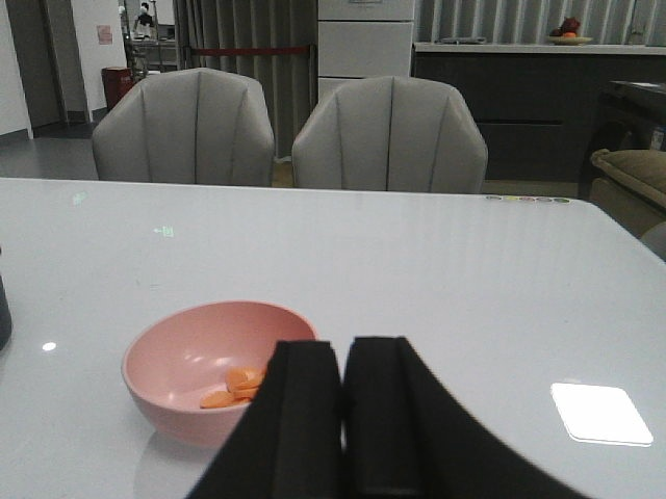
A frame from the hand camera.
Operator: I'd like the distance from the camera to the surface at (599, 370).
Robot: 0.444 meters.
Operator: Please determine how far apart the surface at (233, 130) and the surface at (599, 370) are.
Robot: 1.132 meters.
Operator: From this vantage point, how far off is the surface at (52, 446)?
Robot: 0.355 meters.
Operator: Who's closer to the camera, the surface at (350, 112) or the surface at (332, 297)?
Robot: The surface at (332, 297).
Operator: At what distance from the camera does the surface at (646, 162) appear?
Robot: 1.436 meters.
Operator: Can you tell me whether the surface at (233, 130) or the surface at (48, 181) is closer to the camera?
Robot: The surface at (48, 181).
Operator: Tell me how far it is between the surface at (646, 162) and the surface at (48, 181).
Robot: 1.483 meters.
